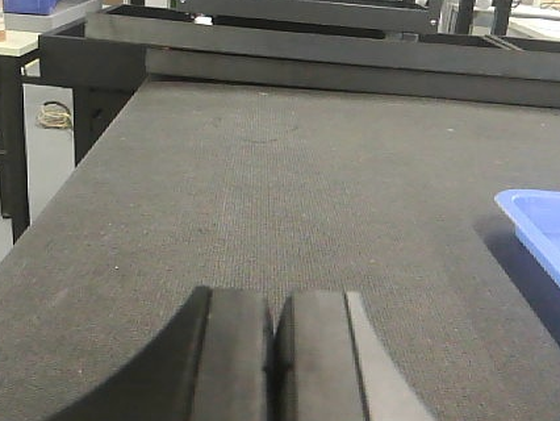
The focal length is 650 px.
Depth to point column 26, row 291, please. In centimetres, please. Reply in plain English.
39.2 cm.
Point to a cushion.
The camera can't see the cushion from here.
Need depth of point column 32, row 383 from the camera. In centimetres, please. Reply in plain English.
Close to 32.0 cm.
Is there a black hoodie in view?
no
